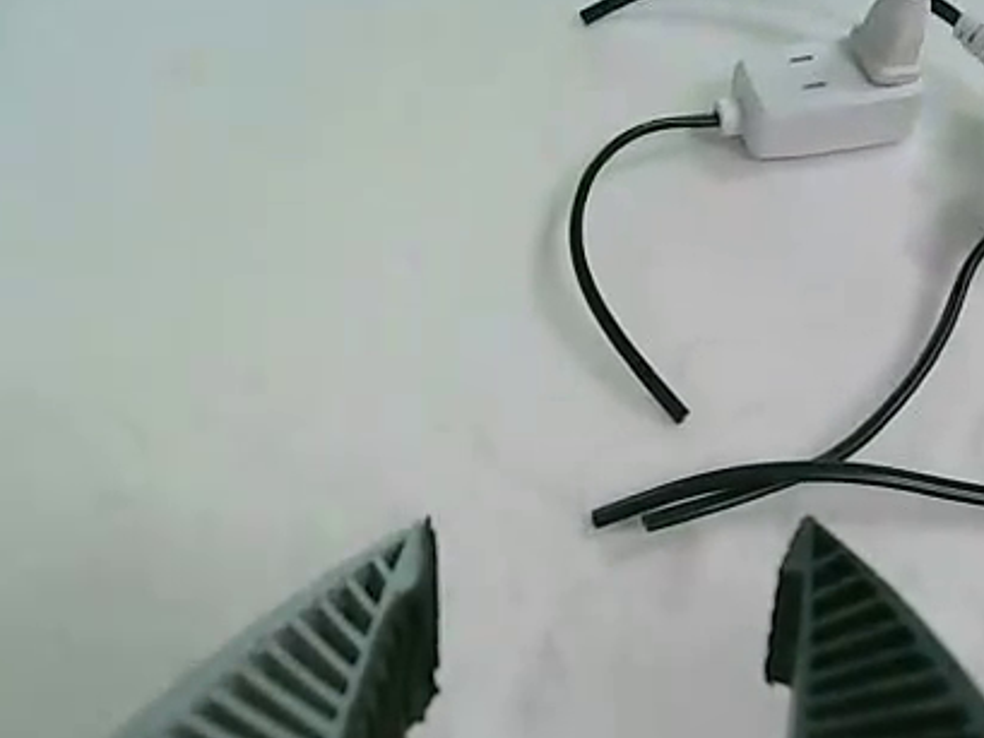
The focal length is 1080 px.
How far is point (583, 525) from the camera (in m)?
0.25
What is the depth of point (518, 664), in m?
0.23
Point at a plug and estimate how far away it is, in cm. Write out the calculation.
Location: (804, 102)
Endpoints: (718, 111), (921, 86)
Size in the image = √((921 - 718)² + (111 - 86)²) = 205 px
Actual size ≈ 5.5 cm
Depth = focal length · actual size / size in the image = 1080 · 5.5 / 205 = 29.0 cm
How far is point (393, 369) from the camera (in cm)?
28.4
